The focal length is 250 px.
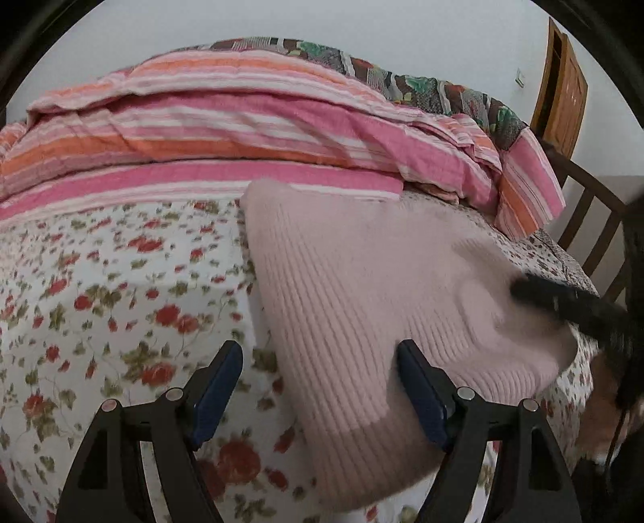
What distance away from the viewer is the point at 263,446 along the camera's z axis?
93mm

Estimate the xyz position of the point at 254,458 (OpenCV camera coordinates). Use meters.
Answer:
(-0.029, 0.081, 0.087)

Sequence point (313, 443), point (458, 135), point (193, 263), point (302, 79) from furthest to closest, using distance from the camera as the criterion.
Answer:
point (458, 135) → point (302, 79) → point (193, 263) → point (313, 443)

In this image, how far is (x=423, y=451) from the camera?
0.072 meters

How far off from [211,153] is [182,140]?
0.054m

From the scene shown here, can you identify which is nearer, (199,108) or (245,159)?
(199,108)

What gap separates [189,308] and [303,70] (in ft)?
1.320

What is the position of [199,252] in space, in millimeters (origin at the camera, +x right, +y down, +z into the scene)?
(-104, -24, 200)

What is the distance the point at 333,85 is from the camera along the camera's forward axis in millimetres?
316

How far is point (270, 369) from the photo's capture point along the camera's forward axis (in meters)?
0.129

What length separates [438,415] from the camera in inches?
2.56

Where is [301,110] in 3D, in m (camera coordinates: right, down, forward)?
(-0.025, -0.256, 0.310)

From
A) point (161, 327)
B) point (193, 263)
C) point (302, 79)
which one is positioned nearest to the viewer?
point (161, 327)

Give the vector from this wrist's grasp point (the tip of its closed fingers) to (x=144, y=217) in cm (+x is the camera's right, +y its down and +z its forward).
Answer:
(-19.9, -10.7, 9.6)

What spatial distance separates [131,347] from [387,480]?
15.0 centimetres

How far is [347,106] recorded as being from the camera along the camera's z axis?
32.5 cm

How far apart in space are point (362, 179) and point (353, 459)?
0.405 metres

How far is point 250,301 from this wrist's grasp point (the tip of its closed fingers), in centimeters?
6.4

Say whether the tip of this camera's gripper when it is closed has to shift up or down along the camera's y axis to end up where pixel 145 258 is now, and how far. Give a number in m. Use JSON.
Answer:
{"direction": "up", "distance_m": 0.054}

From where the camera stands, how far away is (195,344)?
13.1cm

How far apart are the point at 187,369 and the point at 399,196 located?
1.404 ft

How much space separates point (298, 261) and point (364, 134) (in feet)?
1.052

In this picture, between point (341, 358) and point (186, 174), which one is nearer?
point (341, 358)

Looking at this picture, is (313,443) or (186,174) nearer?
(313,443)

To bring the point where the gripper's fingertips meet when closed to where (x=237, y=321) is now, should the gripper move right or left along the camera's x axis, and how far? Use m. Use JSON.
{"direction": "left", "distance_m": 0.052}

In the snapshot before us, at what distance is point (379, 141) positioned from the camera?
0.359 metres

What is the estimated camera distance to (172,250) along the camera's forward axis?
0.194 meters
